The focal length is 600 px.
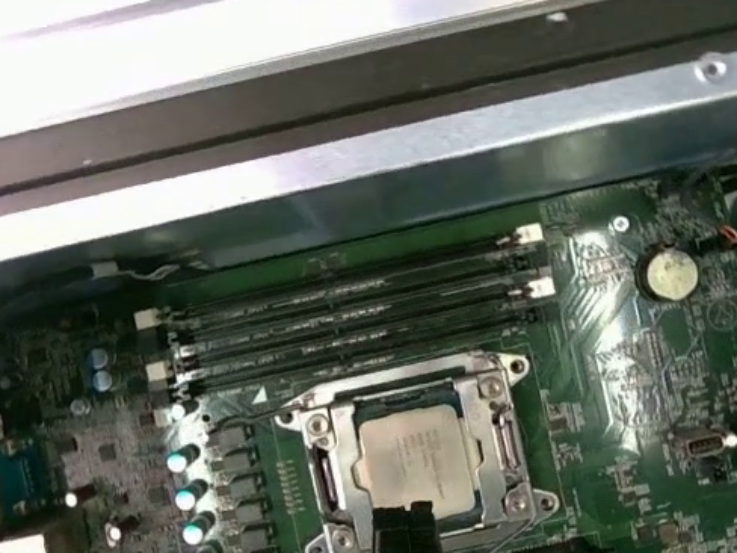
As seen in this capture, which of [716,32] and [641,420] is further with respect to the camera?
[641,420]

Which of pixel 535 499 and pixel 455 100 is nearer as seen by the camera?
pixel 455 100

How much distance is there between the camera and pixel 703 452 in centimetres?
22.1

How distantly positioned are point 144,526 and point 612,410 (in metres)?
0.194

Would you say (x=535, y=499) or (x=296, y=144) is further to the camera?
(x=535, y=499)

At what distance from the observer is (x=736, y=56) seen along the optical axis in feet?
0.297

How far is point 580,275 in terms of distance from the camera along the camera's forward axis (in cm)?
23.8

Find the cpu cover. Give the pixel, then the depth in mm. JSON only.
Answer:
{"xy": [497, 431], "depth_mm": 230}

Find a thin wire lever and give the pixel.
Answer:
(508, 538)

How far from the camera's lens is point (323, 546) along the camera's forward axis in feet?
0.766

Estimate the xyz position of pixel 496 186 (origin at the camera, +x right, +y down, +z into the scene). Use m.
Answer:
(0.042, -0.030, 0.199)

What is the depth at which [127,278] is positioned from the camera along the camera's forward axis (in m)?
0.222

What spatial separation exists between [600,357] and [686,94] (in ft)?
0.536

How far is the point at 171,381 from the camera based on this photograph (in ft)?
0.742

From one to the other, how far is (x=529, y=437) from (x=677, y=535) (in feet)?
0.229

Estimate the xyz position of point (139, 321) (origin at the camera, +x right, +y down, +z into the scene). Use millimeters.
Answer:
(-86, 17, 224)

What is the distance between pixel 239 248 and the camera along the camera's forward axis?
0.234 meters

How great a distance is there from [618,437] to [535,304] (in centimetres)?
6.3

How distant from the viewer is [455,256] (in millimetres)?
238
